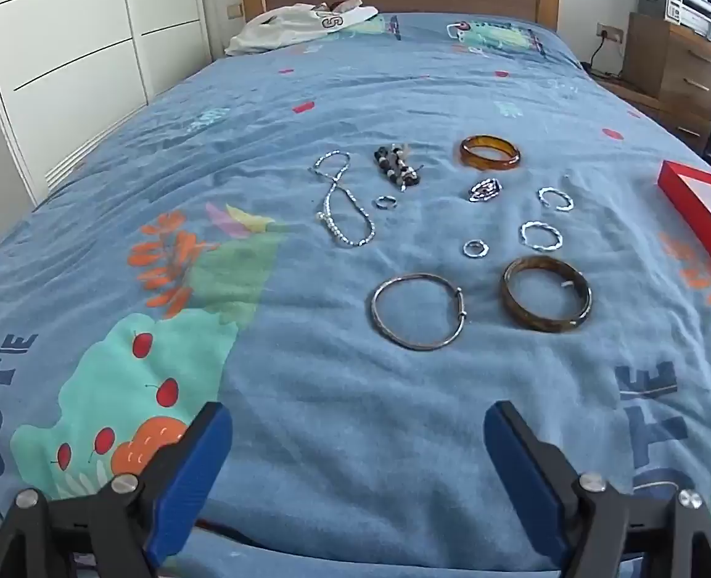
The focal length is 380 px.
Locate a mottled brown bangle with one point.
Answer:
[546,292]

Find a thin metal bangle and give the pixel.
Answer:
(418, 310)

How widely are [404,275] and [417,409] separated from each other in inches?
4.48

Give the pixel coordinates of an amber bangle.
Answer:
(489, 153)

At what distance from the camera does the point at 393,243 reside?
317 millimetres

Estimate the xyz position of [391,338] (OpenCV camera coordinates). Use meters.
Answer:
(0.024, 0.033, 0.250)

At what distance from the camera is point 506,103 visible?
0.602m

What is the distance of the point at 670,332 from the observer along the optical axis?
227mm

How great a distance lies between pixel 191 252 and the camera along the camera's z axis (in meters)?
0.330

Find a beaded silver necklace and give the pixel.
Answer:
(343, 199)

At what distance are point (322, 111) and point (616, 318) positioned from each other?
0.487 m

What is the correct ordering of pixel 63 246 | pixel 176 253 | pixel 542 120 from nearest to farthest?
pixel 176 253 → pixel 63 246 → pixel 542 120

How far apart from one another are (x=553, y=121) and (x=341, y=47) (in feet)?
2.792

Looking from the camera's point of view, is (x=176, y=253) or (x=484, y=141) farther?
(x=484, y=141)

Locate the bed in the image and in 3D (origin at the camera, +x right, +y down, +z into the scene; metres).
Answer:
(364,381), at (0.006, 0.056, 0.227)

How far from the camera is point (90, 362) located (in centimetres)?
25.1

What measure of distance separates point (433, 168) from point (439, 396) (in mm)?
276

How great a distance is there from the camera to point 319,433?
0.205 meters

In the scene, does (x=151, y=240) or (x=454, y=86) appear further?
(x=454, y=86)

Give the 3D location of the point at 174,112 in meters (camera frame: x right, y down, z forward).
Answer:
(-0.391, -0.385, 0.692)

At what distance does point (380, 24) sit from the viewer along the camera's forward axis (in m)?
1.229

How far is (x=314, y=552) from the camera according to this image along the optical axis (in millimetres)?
165
